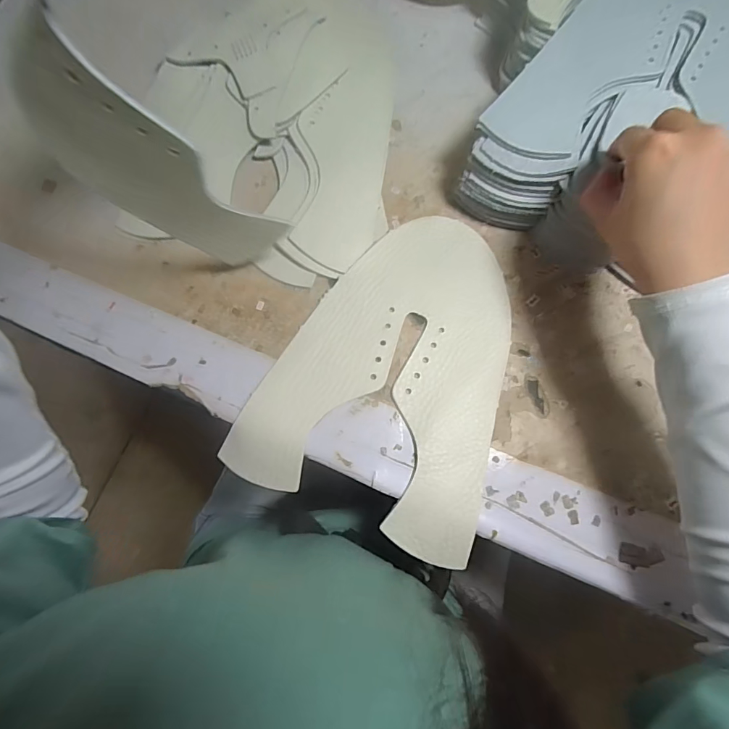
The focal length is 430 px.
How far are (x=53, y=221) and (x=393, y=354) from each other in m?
0.312

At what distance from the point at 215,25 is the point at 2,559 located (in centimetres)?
43.4

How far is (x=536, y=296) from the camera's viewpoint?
35.9cm

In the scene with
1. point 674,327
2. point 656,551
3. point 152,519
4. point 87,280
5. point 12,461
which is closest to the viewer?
point 674,327

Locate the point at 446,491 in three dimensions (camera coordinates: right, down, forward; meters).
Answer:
(0.062, 0.095, 0.323)

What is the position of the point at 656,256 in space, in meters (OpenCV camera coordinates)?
(0.157, -0.058, 0.232)

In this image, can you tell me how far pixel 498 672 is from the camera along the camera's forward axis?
0.199m

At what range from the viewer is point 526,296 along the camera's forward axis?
360 millimetres

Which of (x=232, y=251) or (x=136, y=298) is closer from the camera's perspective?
(x=232, y=251)

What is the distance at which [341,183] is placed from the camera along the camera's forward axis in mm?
364

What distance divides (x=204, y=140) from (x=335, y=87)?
0.122 meters

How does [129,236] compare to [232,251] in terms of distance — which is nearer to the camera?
[232,251]

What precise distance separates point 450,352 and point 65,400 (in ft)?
3.836

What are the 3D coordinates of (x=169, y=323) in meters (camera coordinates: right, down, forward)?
(-0.158, -0.033, 0.349)

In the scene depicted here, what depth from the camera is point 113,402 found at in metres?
1.169

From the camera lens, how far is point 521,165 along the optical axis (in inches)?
12.30

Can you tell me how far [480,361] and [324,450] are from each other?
14.2 centimetres

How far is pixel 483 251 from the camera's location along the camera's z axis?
0.362 meters

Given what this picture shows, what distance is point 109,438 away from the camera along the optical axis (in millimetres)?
1166

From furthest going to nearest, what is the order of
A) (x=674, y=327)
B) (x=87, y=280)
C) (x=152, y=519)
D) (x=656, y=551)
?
(x=152, y=519) > (x=87, y=280) > (x=656, y=551) > (x=674, y=327)

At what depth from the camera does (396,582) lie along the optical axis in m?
0.260

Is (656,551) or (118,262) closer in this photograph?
(656,551)

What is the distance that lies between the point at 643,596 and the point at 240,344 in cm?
35.5
